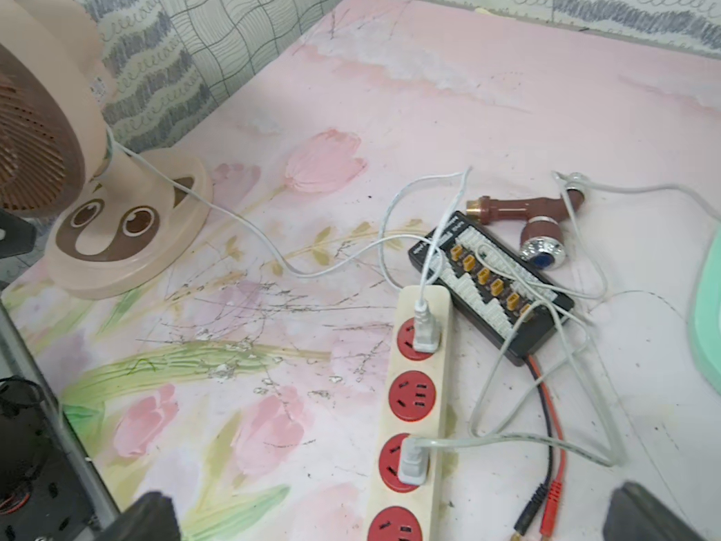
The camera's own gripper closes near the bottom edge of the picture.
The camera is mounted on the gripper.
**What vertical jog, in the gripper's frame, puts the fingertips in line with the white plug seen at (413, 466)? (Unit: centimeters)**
down: 17.7 cm

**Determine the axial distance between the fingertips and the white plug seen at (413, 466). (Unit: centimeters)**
15.6 cm

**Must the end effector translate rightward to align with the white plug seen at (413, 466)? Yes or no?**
yes

